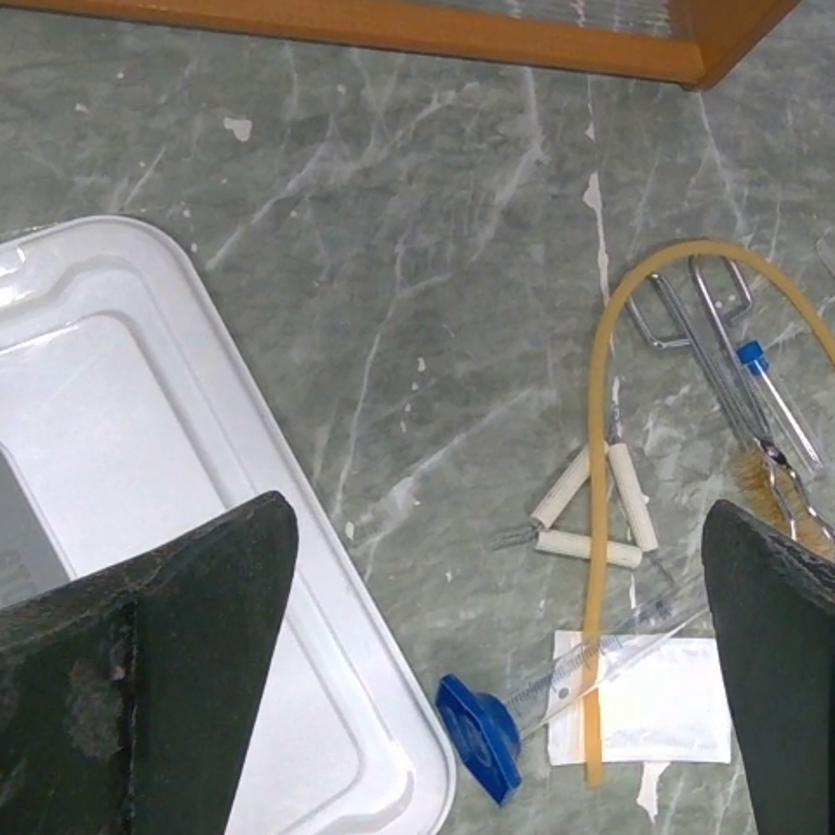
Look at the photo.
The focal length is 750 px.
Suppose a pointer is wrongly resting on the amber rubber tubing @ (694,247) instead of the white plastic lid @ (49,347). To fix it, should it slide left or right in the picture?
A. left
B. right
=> A
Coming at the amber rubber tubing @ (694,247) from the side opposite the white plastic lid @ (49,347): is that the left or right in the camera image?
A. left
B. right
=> B
